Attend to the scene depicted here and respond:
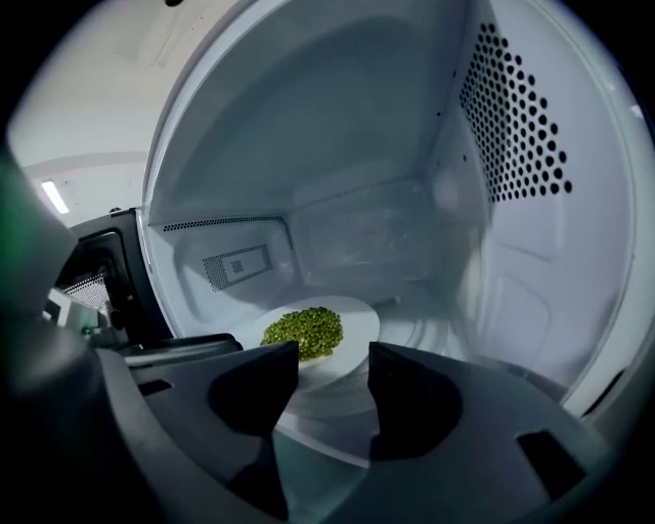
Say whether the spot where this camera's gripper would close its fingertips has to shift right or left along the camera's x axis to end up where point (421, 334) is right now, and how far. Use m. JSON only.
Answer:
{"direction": "right", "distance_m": 0.094}

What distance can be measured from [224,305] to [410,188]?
35.9 centimetres

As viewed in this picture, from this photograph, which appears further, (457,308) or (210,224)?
(210,224)

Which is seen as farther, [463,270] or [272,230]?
[272,230]

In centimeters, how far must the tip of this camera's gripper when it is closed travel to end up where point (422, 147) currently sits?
19.1

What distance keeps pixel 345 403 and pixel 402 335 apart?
0.270 feet

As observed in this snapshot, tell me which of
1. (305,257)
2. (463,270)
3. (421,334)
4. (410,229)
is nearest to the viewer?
(463,270)

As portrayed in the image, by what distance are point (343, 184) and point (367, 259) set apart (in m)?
0.15

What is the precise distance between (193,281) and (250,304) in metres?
0.10

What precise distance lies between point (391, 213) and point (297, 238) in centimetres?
21.1

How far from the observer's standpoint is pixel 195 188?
0.339 feet

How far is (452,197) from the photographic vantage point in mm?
93

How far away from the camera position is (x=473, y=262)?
7.6 cm

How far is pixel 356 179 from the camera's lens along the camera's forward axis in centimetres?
20.9

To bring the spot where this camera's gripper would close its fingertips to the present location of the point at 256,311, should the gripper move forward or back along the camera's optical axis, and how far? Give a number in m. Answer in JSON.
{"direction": "forward", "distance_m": 0.142}

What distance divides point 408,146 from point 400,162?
43 millimetres

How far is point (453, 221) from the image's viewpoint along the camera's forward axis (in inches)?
4.05

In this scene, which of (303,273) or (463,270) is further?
(303,273)

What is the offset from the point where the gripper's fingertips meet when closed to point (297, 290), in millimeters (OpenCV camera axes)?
(-67, 6, 237)

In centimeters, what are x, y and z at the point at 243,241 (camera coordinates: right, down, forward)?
(-16.0, -4.3, 26.1)

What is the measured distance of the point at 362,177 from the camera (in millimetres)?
202

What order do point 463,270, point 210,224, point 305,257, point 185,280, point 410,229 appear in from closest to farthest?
point 463,270, point 185,280, point 210,224, point 410,229, point 305,257

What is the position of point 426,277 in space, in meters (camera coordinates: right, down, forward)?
(0.170, 0.024, 0.246)

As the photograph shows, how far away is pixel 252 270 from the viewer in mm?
283

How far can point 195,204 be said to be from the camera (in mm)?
132

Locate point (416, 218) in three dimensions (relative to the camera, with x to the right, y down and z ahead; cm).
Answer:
(14.6, -7.8, 23.7)

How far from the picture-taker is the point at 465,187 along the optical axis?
7.1 centimetres
